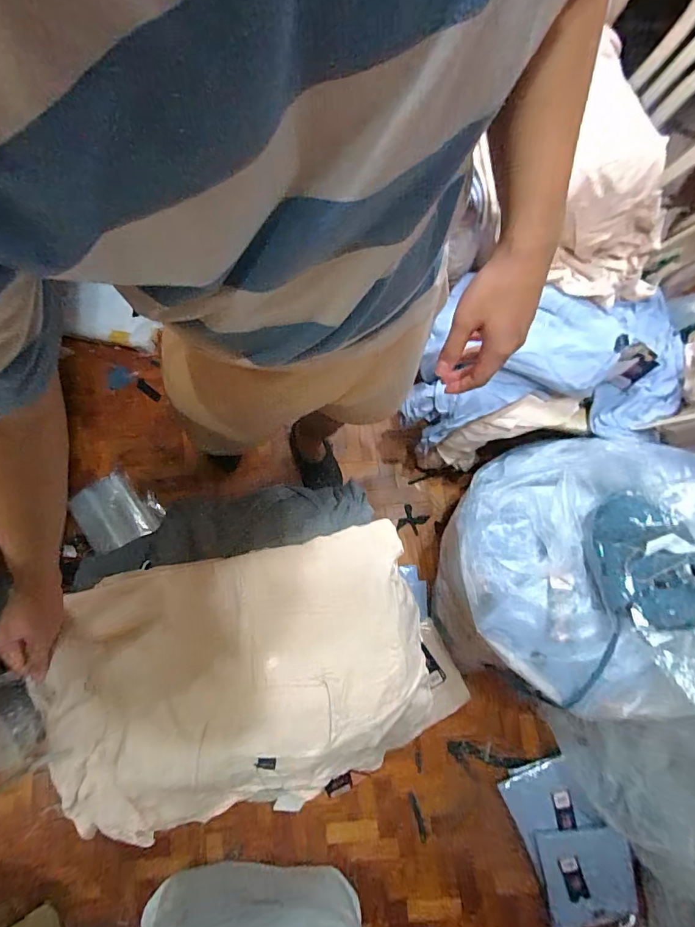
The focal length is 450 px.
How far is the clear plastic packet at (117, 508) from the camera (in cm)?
127.9
